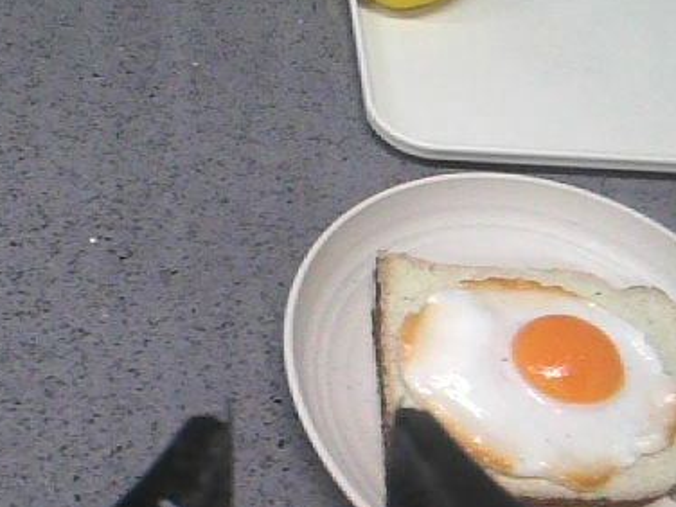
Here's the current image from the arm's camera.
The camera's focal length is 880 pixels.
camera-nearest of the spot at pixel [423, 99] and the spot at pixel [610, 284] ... The spot at pixel [610, 284].
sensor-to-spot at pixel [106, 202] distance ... 38 centimetres.
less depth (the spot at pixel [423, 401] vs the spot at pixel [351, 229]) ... The spot at pixel [423, 401].
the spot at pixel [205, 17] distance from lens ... 48 centimetres.
